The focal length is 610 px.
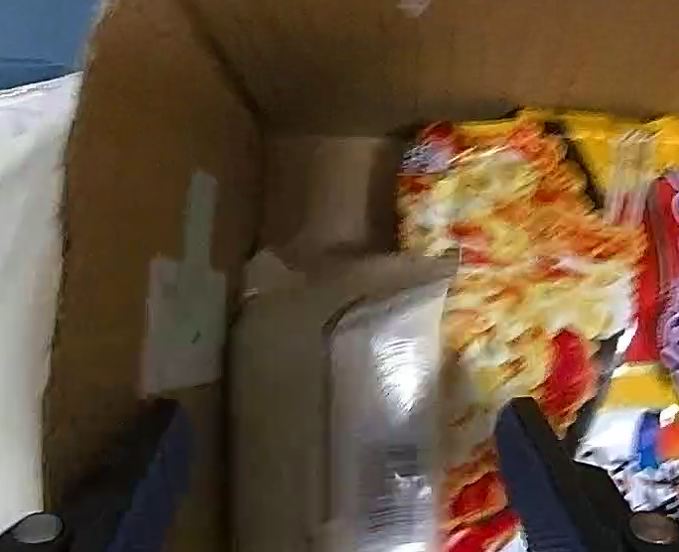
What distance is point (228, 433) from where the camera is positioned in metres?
0.163

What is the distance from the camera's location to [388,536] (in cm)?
13.9

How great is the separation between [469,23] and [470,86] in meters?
0.034

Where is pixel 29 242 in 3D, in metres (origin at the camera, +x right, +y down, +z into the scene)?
(-0.116, -0.011, 0.206)

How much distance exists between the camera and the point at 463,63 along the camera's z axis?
13.1 cm

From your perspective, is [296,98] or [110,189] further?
[296,98]

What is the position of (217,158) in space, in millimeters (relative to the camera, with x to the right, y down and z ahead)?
(-31, -30, 151)

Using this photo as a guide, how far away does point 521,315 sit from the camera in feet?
0.481

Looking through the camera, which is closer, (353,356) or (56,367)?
(56,367)

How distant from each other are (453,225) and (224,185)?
0.061 meters

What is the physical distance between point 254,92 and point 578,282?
0.097m

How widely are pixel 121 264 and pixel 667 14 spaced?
11.6 centimetres

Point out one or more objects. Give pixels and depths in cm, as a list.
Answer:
- open cardboard box (437, 20): 11.2 cm
- blurred silver-white packet (387, 447): 14.0 cm

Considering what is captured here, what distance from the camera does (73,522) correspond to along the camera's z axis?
2.97 inches

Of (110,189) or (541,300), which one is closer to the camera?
(110,189)

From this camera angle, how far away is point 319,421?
0.448ft

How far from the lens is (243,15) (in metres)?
0.111

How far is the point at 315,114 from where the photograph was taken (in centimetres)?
17.0
